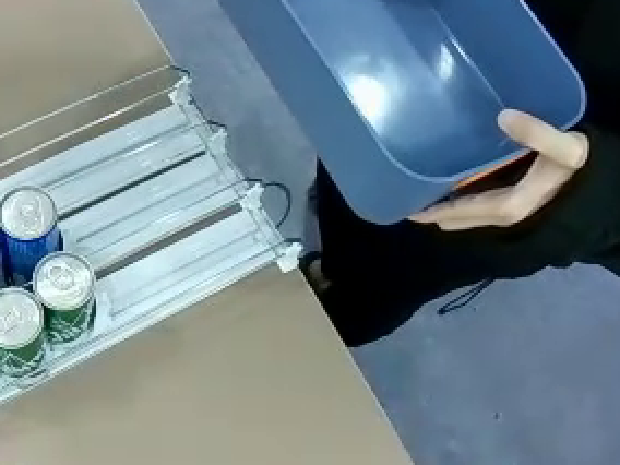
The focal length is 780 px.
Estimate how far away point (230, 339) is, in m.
0.792
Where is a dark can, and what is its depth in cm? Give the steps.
Location: (29, 228)
Edge pixels: (4, 238), (58, 229)
Apparent span = √((58 - 4)² + (238 - 229)²) = 55 px
Physical span ≈ 4.7 cm
Distance = focal length · physical span / apparent span = 780 · 4.7 / 55 = 66.7 cm
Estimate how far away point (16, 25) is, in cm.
88.2
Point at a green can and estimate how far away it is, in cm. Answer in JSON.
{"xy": [9, 319], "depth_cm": 61.6}
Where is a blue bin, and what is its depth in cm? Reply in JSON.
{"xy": [378, 20], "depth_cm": 66.9}
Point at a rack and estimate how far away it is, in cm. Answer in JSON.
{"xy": [160, 212], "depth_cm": 82.4}
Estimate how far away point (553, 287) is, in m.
1.954
